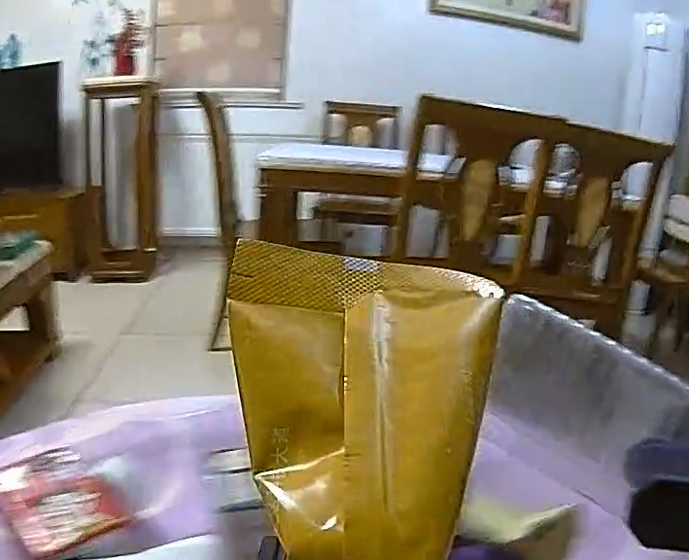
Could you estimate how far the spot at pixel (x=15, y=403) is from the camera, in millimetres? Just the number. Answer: 1828
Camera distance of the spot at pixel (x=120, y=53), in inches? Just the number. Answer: 116.8
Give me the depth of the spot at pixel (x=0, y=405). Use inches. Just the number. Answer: 67.5
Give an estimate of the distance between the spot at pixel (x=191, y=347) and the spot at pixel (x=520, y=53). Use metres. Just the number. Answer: 2.660
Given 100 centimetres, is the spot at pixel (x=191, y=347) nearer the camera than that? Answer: no
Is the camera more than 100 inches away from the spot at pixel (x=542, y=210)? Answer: no
